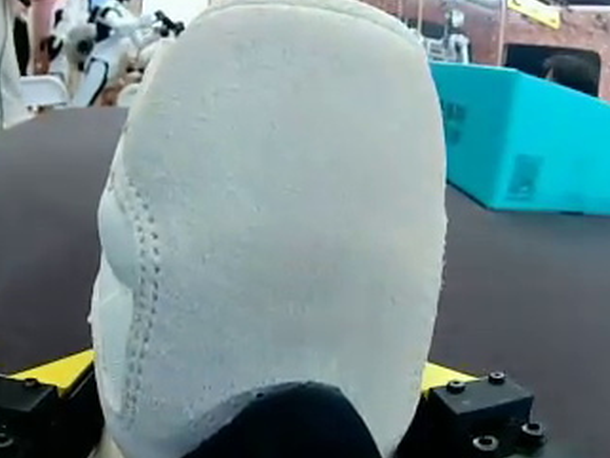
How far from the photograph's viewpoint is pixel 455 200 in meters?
0.394

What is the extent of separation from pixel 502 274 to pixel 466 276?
3.2cm

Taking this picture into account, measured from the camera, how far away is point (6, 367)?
11.9 centimetres

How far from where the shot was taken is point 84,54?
2947mm

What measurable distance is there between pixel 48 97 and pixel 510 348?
2.055 m

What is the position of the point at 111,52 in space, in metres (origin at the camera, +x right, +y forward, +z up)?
(-1.469, 2.622, 1.379)

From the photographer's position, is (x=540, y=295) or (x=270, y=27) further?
(x=540, y=295)

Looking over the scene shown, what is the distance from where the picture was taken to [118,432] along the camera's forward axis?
0.057 metres

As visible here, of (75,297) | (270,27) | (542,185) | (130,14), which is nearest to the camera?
(270,27)

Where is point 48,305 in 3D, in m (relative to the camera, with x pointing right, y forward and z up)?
(-0.121, 0.161, -0.038)

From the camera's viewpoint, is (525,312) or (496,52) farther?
(496,52)

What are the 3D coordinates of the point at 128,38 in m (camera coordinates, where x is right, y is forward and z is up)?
(-1.324, 2.613, 1.472)

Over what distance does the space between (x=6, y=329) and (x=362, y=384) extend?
0.162 m

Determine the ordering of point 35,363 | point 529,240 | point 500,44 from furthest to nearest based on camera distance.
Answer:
point 500,44 > point 529,240 > point 35,363

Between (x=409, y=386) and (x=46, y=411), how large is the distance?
0.070 metres

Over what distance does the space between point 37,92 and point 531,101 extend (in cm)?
199.1

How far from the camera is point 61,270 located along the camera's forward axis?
0.622 feet

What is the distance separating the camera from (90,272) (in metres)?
0.194

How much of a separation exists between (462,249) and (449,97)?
242 mm

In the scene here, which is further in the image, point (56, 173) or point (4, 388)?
point (56, 173)

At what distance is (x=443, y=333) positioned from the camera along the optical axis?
0.617 ft

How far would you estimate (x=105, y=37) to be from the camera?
2553 mm

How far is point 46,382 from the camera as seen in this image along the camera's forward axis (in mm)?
69
